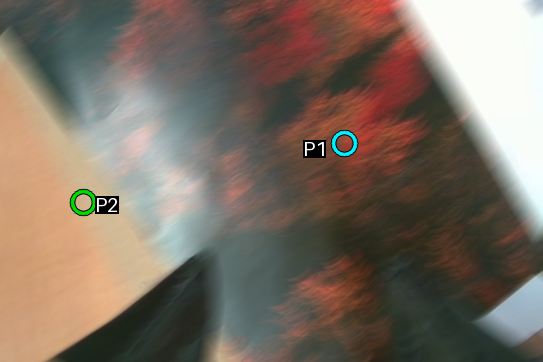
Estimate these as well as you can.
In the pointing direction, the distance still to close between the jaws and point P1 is 0.073 m.
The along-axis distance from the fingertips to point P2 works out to 0.071 m.
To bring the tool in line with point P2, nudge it left.
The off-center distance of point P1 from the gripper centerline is 0.020 m to the right.
